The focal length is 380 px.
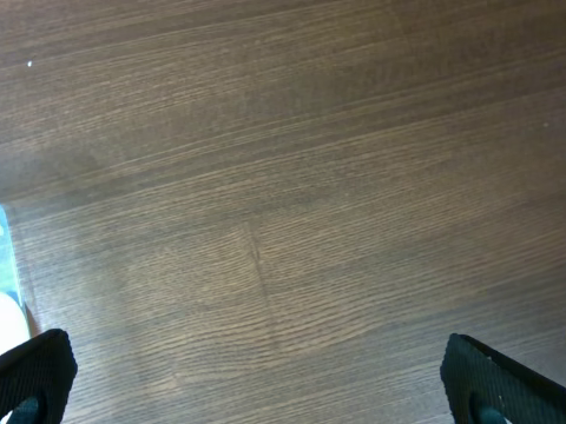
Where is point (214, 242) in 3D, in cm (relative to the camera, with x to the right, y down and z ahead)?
(-5.1, 2.2, 27.7)

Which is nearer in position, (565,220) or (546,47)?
(565,220)

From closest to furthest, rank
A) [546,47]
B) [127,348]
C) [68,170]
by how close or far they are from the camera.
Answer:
[127,348], [68,170], [546,47]

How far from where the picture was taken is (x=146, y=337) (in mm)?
262

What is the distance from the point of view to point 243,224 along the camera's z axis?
28.1 cm

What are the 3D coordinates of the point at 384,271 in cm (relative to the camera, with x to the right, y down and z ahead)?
(7.3, 4.3, 28.2)

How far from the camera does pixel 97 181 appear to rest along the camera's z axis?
28.0 centimetres

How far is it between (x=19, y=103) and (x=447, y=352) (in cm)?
33.6

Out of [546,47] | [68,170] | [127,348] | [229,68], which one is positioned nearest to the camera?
[127,348]

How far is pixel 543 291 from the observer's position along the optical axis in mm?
287

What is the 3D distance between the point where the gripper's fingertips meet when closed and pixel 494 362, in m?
0.05

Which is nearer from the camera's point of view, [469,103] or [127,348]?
[127,348]

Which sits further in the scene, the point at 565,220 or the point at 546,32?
the point at 546,32

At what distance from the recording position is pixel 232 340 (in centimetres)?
26.5

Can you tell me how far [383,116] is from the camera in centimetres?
30.5

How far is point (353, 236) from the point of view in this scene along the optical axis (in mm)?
285

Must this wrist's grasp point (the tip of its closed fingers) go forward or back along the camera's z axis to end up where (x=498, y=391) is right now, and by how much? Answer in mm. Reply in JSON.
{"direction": "back", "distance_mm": 18}

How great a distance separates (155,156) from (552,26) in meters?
0.34

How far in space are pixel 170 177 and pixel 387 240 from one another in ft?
0.55

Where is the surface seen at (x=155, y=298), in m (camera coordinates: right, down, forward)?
(-0.091, 0.062, 0.267)

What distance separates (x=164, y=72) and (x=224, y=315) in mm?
195

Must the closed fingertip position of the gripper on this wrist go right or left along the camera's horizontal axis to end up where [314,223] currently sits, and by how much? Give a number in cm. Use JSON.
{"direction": "right", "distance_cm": 2.9}

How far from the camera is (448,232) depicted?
0.29m

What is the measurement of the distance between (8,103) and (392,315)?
1.099 feet

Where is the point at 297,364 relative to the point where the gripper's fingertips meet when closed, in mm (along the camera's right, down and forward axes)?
(17, 71, 171)

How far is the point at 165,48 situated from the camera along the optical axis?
0.30 metres

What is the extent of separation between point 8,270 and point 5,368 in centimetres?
24.3
